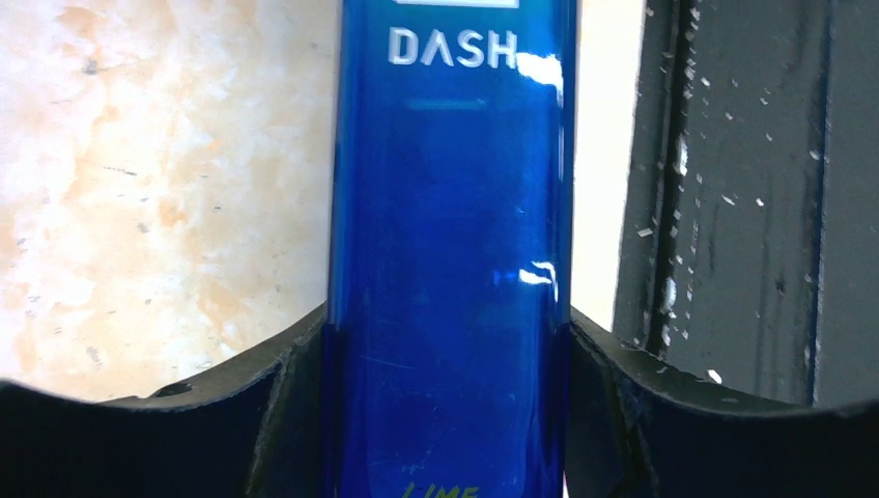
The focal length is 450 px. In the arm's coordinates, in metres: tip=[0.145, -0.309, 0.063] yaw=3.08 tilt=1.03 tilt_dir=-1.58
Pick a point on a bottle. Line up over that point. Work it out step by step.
Bottle: at (447, 334)
Spot straight below the gripper: (446, 307)
Offset right in the image ≈ 0.003 m
Offset up in the image ≈ -0.008 m
Image right, in the arm's axes = (cos(yaw), sin(yaw)) = (cos(3.08), sin(3.08)) = (-0.998, 0.062)
Image up, in the arm's axes = (-sin(yaw), cos(yaw)) = (-0.062, -0.998)
Move = offset right × image right + offset up × image up = 0.003 × (-0.998, 0.062) + (-0.008) × (-0.062, -0.998) = (-0.002, 0.008) m
New position = tip + move = (0.145, -0.309) + (-0.002, 0.008) = (0.143, -0.301) m
Length of the move = √((-0.002)² + 0.008²) = 0.008 m
Lined up before the move (within 0.02 m)? 0.008 < 0.02, so yes
